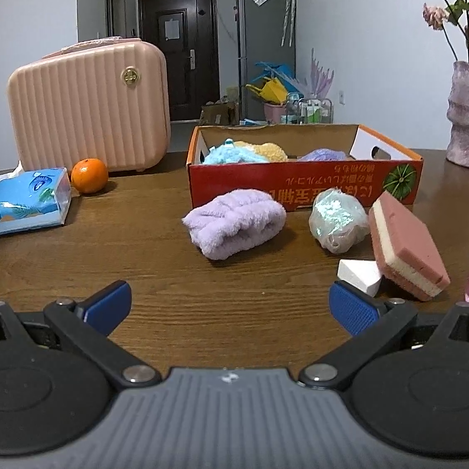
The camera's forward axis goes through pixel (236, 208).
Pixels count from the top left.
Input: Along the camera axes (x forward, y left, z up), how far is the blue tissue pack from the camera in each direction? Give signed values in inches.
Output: [14.0, 10.3, 0.4]
